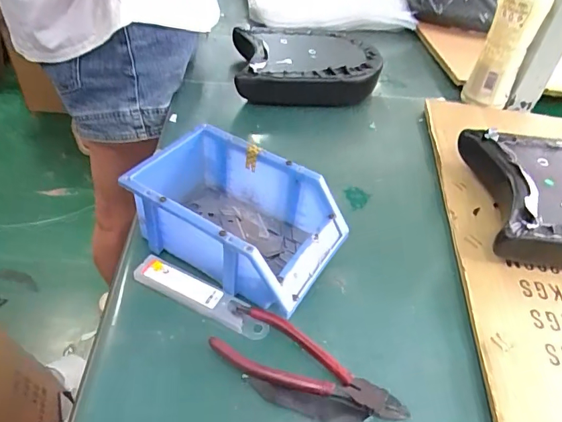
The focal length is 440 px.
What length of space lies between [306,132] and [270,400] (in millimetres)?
372

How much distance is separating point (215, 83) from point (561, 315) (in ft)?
1.681

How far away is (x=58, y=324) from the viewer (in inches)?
45.39

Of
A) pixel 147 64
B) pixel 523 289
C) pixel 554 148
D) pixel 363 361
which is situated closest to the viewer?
pixel 363 361

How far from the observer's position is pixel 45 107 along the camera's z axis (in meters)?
1.691

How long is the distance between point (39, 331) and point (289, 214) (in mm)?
967

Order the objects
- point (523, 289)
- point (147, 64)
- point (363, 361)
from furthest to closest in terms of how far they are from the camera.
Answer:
point (147, 64), point (523, 289), point (363, 361)

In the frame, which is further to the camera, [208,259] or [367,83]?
[367,83]

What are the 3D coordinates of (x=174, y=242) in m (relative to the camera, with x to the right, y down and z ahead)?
(-0.099, 0.030, 0.412)

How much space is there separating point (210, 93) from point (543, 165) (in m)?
0.415

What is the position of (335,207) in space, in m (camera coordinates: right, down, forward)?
(0.052, -0.003, 0.424)

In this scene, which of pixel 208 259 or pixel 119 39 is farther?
pixel 119 39

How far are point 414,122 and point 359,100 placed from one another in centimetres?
8.6

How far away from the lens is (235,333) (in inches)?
14.69

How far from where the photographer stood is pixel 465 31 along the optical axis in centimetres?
85.5

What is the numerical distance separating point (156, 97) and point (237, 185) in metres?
0.209

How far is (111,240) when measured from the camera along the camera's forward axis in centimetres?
86.4

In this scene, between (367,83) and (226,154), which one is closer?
(226,154)

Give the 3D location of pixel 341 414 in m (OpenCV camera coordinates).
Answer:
(0.045, 0.151, 0.330)

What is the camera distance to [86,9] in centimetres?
53.6

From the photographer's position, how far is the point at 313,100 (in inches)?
24.95

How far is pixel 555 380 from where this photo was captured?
354mm

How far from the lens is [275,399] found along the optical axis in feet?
1.102
